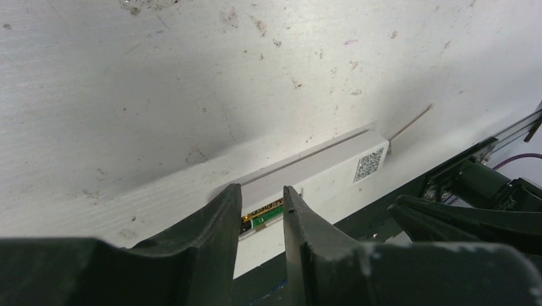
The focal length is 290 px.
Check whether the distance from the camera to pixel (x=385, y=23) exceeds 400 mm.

no

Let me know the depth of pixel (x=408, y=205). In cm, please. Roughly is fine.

23 cm

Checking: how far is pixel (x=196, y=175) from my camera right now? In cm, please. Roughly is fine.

17 cm

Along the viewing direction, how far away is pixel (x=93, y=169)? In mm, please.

131 mm

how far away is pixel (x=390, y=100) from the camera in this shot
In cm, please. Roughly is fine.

24 cm

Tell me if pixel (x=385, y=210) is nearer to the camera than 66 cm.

yes

